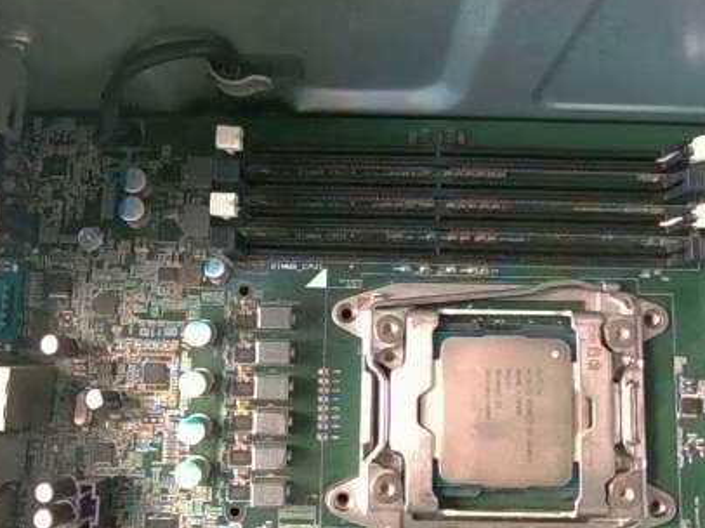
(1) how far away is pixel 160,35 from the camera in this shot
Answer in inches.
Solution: 7.0
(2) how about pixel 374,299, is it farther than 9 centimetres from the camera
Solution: Yep.
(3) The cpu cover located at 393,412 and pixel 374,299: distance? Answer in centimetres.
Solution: 3.4
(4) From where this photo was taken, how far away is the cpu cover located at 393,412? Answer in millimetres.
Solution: 203
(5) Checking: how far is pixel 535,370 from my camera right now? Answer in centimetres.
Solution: 20.2
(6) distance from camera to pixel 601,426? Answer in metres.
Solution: 0.201
